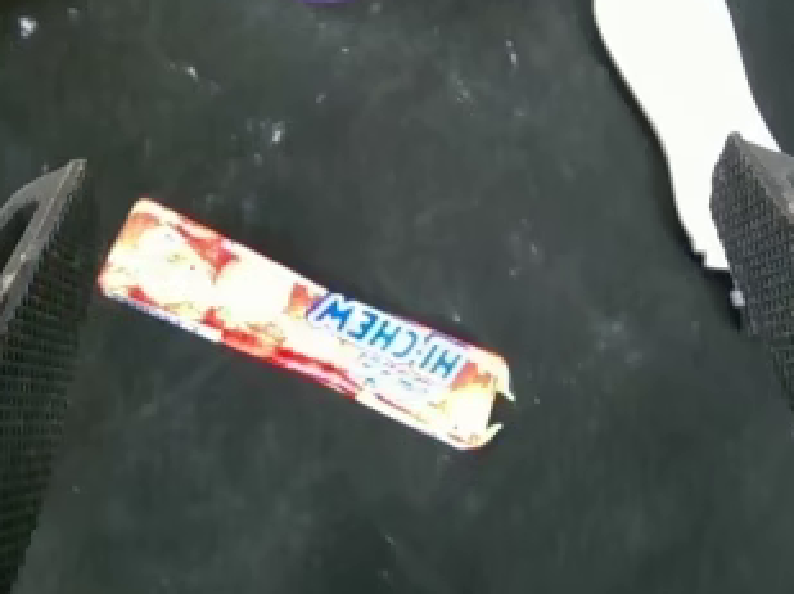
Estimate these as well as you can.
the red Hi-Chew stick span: 0.13 m
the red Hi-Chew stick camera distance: 0.25 m
